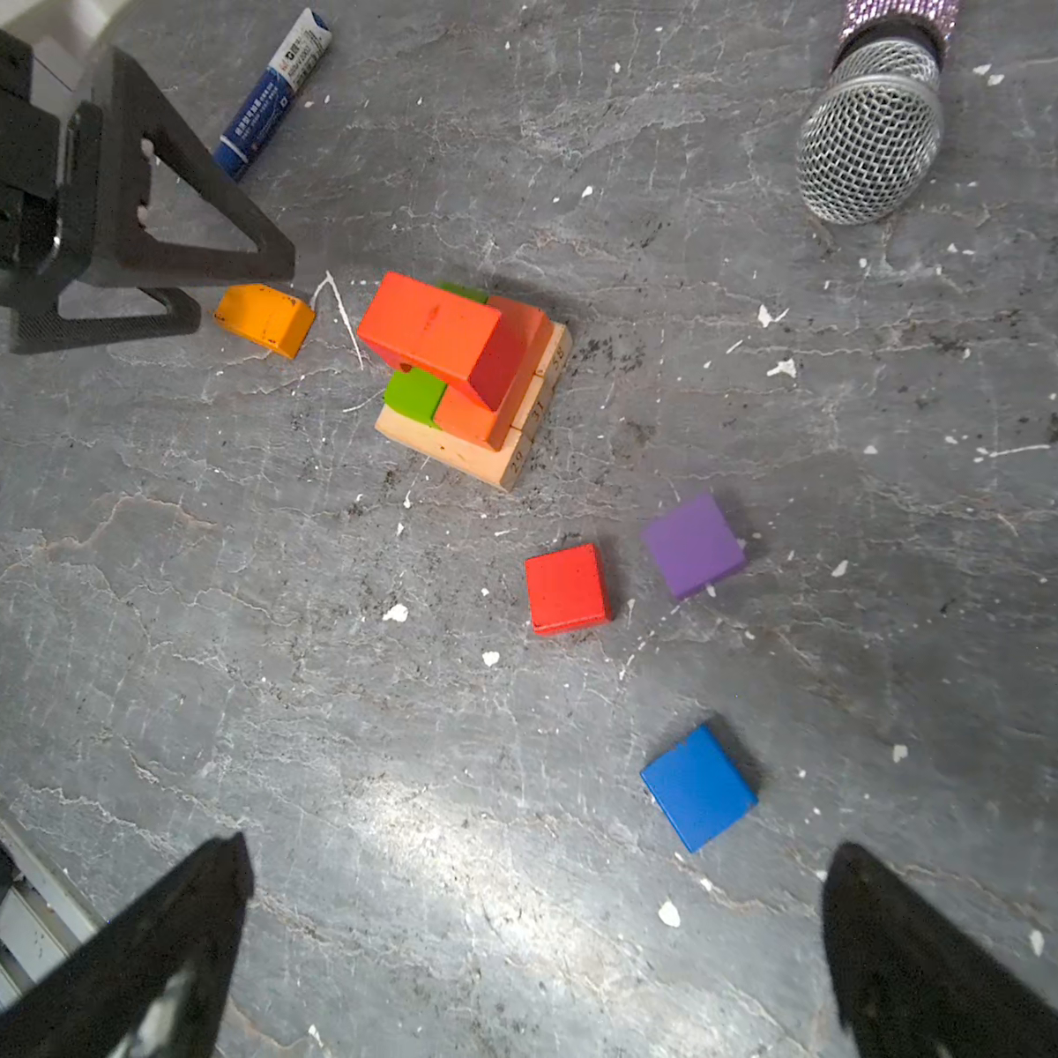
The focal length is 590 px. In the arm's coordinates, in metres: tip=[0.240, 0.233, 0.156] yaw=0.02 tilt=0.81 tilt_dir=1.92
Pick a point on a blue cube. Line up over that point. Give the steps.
Blue cube: pixel (703, 795)
Going straight down, the gripper lands at: (644, 781)
Gap right in the image ~ 0.021 m
Gap up in the image ~ -0.003 m
Image right, in the arm's axes = (cos(yaw), sin(yaw)) = (cos(0.02), sin(0.02)) = (1.000, 0.020)
Image up, in the arm's axes = (-sin(yaw), cos(yaw)) = (-0.020, 1.000)
Move = gap right * image right + gap up * image up = 0.021 * (1.000, 0.020) + (-0.003) * (-0.020, 1.000) = (0.021, -0.003) m
Goal = tip + move = (0.240, 0.233) + (0.021, -0.003) = (0.261, 0.230) m
Distance to move = sqrt(0.021**2 + (-0.003)**2) = 0.021 m
Lined up already (within 0.02 m)? 0.021 >= 0.02, so no
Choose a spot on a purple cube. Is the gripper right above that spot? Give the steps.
Purple cube: pixel (696, 553)
Going straight down, the gripper lands at: (644, 781)
Gap right in the image ~ 0.026 m
Gap up in the image ~ 0.078 m
Image right, in the arm's axes = (cos(yaw), sin(yaw)) = (cos(0.02), sin(0.02)) = (1.000, 0.020)
Image up, in the arm's axes = (-sin(yaw), cos(yaw)) = (-0.020, 1.000)
Move = gap right * image right + gap up * image up = 0.026 * (1.000, 0.020) + 0.078 * (-0.020, 1.000) = (0.024, 0.079) m
Goal = tip + move = (0.240, 0.233) + (0.024, 0.079) = (0.264, 0.312) m
Distance to move = sqrt(0.024**2 + 0.079**2) = 0.083 m
Lined up (within 0.02 m)? 0.083 >= 0.02, so no
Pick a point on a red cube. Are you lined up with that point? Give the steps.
Red cube: pixel (567, 585)
Going straight down, the gripper lands at: (644, 781)
Gap right in the image ~ -0.027 m
Gap up in the image ~ 0.070 m
Image right, in the arm's axes = (cos(yaw), sin(yaw)) = (cos(0.02), sin(0.02)) = (1.000, 0.020)
Image up, in the arm's axes = (-sin(yaw), cos(yaw)) = (-0.020, 1.000)
Move = gap right * image right + gap up * image up = -0.027 * (1.000, 0.020) + 0.070 * (-0.020, 1.000) = (-0.028, 0.069) m
Goal = tip + move = (0.240, 0.233) + (-0.028, 0.069) = (0.212, 0.302) m
Distance to move = sqrt((-0.028)**2 + 0.069**2) = 0.074 m
Lined up (within 0.02 m)? 0.074 >= 0.02, so no
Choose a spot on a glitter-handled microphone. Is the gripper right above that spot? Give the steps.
Glitter-handled microphone: pixel (873, 122)
Going straight down, the gripper lands at: (644, 781)
Gap right in the image ~ 0.099 m
Gap up in the image ~ 0.211 m
Image right, in the arm's axes = (cos(yaw), sin(yaw)) = (cos(0.02), sin(0.02)) = (1.000, 0.020)
Image up, in the arm's axes = (-sin(yaw), cos(yaw)) = (-0.020, 1.000)
Move = gap right * image right + gap up * image up = 0.099 * (1.000, 0.020) + 0.211 * (-0.020, 1.000) = (0.095, 0.213) m
Goal = tip + move = (0.240, 0.233) + (0.095, 0.213) = (0.335, 0.446) m
Distance to move = sqrt(0.095**2 + 0.213**2) = 0.233 m
Lined up (within 0.02 m)? 0.233 >= 0.02, so no
